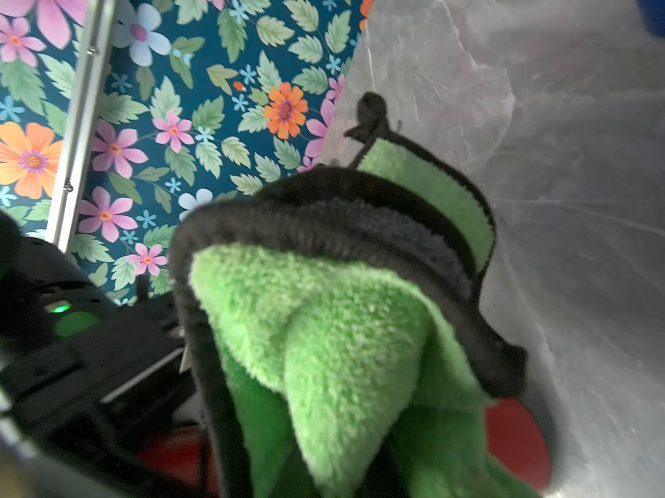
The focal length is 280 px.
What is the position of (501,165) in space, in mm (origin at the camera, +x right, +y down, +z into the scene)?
(147, -68, 245)

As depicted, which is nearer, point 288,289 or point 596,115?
point 288,289

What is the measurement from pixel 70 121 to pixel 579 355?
0.673 m

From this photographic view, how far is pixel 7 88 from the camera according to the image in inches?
16.47

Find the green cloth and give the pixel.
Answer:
[333,345]

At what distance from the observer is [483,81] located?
278mm

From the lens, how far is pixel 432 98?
33.3 cm

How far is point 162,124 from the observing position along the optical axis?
518 mm

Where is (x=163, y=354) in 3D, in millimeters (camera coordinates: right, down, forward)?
(-66, 38, 109)

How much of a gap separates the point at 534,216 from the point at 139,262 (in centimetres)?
69.8

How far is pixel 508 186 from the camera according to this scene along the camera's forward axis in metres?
0.236

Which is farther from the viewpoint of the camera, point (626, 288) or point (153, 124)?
point (153, 124)

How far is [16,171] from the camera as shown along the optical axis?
0.461 m

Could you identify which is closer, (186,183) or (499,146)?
(499,146)

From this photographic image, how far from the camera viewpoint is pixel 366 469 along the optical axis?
6.2 cm

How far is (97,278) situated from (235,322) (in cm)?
70.9

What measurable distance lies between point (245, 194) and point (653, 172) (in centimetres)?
61.3

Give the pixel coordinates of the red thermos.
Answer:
(516, 436)

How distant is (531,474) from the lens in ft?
0.539
